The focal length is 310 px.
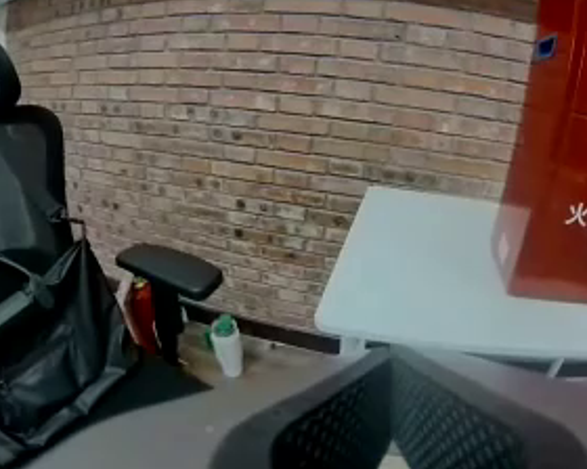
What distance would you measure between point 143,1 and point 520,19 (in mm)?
1244

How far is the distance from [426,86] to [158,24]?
93.8 centimetres

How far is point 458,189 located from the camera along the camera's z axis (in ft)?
2.81

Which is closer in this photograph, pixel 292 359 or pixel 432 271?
pixel 432 271

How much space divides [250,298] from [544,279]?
1125 mm

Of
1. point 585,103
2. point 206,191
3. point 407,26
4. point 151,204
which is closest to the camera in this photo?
point 585,103

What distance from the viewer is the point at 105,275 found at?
1.69 meters

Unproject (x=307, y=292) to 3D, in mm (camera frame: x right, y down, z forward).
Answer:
(48, 222, 1234)

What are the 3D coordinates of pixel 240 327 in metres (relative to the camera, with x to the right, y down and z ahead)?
(-0.246, 0.417, 1.463)

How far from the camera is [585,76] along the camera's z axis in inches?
10.30

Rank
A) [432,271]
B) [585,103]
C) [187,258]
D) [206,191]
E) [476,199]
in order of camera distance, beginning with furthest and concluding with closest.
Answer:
[206,191] → [476,199] → [187,258] → [432,271] → [585,103]

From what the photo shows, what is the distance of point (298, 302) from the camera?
1275mm

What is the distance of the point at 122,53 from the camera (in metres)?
1.08

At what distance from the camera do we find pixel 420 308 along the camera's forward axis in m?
0.45

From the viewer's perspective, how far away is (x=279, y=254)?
1.19 m

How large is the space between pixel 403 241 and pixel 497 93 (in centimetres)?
52.8

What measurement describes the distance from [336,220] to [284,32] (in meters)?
0.62

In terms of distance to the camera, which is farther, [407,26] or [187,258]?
[407,26]

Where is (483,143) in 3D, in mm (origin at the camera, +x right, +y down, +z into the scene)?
(536, -260, 770)

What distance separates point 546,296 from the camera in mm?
412

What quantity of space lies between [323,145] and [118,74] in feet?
2.84

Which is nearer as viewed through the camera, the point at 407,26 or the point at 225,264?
the point at 407,26

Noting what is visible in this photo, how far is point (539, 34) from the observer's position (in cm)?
35.4
